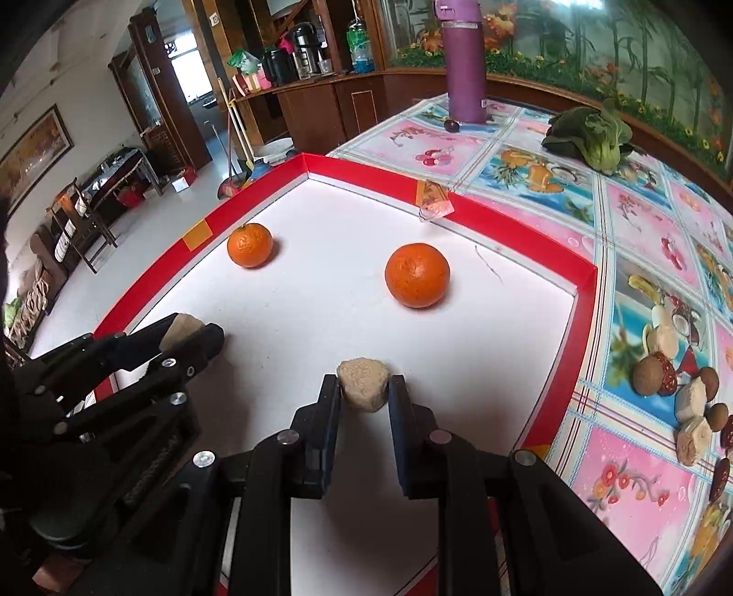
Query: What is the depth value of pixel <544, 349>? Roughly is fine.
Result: 5 in
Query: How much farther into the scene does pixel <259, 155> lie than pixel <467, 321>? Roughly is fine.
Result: 55 in
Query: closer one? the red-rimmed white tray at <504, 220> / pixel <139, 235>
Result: The red-rimmed white tray at <504, 220>
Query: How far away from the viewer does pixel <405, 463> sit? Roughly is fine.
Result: 3 in
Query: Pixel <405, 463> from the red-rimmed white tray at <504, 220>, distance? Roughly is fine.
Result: 6 in
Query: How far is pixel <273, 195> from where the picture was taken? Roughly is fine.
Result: 9 in
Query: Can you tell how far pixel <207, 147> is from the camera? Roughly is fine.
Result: 114 in
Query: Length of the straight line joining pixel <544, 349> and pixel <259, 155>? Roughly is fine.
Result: 76 in
